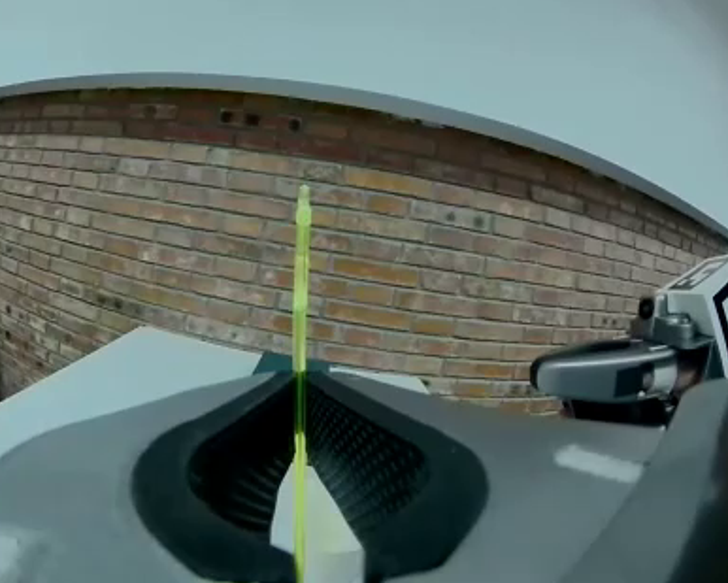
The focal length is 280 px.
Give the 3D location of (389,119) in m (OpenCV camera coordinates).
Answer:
(0.084, -0.440, 0.669)

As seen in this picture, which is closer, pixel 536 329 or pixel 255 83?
pixel 255 83

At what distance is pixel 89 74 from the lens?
370 millimetres

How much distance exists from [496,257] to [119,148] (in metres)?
1.126

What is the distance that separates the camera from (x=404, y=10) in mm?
489

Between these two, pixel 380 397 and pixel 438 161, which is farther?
pixel 438 161

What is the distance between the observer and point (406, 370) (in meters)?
0.812

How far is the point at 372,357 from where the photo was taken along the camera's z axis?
78.7 cm

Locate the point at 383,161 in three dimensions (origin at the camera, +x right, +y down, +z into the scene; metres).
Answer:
(0.061, -0.329, 0.689)

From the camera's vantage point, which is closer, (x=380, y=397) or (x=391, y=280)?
(x=380, y=397)

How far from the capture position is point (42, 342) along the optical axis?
0.609 meters

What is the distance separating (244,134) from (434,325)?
720mm

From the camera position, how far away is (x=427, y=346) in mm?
808

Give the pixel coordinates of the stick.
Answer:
(300,306)

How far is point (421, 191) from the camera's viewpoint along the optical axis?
28.40 inches

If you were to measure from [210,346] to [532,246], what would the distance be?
945 mm

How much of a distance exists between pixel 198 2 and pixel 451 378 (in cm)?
122.1

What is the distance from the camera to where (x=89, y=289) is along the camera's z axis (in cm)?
61.0
